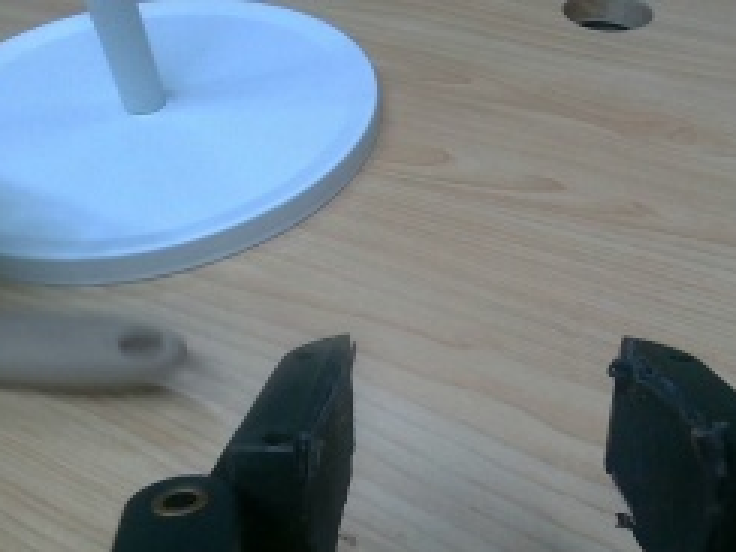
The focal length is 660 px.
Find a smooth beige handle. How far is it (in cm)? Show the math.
Pixel: (64, 354)
Edges: (9, 385), (13, 316)
Apparent size = √((13 − 9)² + (385 − 316)²) = 69 px
Actual size ≈ 2.2 cm
Depth = focal length × actual size ÷ apparent size = 660 × 2.2 ÷ 69 = 21.0 cm
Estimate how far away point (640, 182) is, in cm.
27.2
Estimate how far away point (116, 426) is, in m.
0.201
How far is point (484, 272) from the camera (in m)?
0.240
